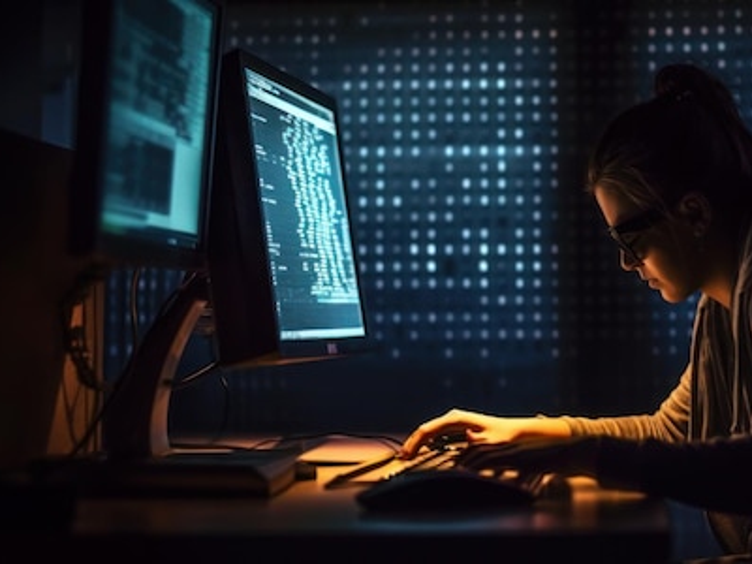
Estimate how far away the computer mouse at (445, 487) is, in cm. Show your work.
Edge pixels: (355, 496), (535, 492)
Actual size ≈ 18.2 cm
Size in pixels = sqrt((535 - 355)^2 + (496 - 492)^2) = 180 px
Focal length ≈ 1150 px
Distance from the camera = focal length * actual size / size in pixels = 1150 * 18.2 / 180 = 116.3 cm
